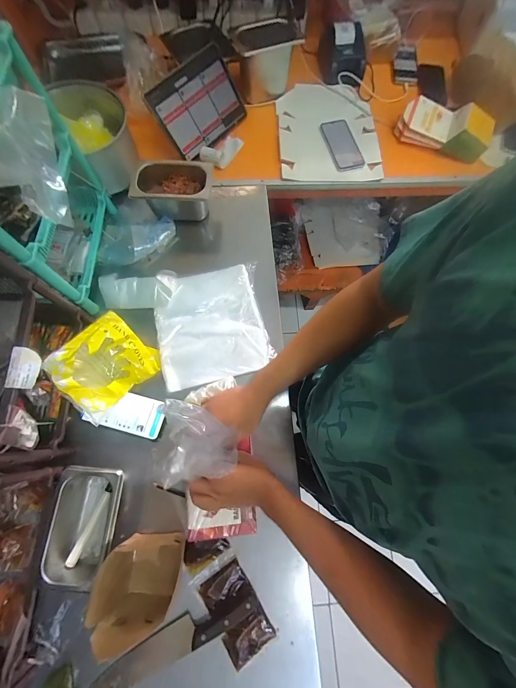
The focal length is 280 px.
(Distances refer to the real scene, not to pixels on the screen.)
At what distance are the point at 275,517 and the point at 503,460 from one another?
1.020 ft

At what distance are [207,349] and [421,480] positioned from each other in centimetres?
44.7

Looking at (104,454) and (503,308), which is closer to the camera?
(503,308)

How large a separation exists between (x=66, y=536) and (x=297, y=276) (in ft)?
4.054

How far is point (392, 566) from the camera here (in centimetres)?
32.8

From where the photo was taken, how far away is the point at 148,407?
0.558 metres

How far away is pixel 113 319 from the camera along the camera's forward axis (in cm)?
54.2

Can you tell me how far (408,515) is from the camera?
0.241m

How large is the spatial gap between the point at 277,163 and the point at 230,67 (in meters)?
0.310

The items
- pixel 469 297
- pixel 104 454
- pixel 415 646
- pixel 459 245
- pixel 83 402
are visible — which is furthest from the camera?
pixel 104 454

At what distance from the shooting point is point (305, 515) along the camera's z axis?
0.380 metres

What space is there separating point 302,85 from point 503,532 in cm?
105.1

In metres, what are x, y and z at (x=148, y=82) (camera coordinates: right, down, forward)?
(-0.301, -0.716, 0.762)

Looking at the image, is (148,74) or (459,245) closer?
(459,245)

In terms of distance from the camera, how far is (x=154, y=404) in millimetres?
559

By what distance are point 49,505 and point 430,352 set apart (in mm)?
649

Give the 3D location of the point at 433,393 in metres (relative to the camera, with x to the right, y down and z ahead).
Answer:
(0.137, 0.039, 0.217)

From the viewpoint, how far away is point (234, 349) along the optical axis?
0.588 m

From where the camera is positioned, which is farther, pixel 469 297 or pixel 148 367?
pixel 148 367

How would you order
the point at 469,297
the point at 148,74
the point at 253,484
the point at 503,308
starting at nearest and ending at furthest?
the point at 503,308 → the point at 469,297 → the point at 253,484 → the point at 148,74

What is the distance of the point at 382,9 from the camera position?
71.1 centimetres

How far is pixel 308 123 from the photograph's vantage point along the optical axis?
80.1 cm

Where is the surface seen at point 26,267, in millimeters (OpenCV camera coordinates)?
(-365, -120, 438)
